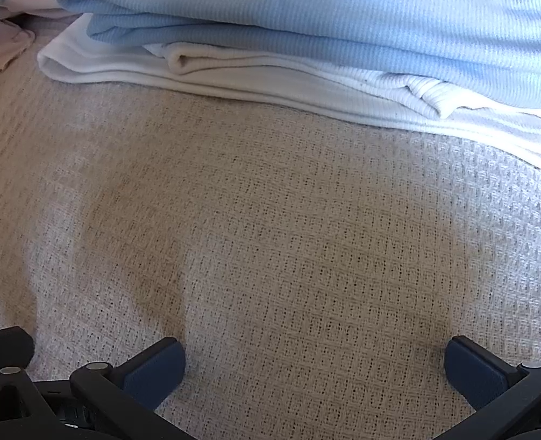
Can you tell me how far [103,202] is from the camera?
0.17 metres

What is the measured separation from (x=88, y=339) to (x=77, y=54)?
0.17m

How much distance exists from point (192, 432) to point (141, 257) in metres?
0.07

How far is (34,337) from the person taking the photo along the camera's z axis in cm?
14.2

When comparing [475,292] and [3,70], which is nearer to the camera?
[475,292]

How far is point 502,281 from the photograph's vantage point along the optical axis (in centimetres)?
15.2

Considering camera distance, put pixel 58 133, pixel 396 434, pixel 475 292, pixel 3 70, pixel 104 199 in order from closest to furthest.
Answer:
pixel 396 434 < pixel 475 292 < pixel 104 199 < pixel 58 133 < pixel 3 70

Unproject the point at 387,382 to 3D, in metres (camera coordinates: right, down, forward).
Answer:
(0.042, 0.059, 0.133)

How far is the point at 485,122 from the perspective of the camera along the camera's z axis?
182mm

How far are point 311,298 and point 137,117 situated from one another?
133 mm

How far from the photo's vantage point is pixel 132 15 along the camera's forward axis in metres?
0.20

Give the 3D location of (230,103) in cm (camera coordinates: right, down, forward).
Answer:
(-2.2, -6.1, 20.6)

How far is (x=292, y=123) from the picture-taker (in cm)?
19.6

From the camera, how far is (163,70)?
0.21 metres

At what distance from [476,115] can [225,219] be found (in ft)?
0.45

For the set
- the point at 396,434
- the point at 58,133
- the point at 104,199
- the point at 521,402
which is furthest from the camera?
the point at 58,133

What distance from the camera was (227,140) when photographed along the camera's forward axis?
192 mm

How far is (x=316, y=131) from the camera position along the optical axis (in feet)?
0.64

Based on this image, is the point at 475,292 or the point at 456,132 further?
the point at 456,132

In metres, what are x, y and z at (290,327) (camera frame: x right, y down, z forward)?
(0.007, 0.039, 0.145)

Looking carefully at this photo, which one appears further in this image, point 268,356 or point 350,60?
point 350,60

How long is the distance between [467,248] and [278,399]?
0.331 feet

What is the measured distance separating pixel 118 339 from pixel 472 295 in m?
0.14
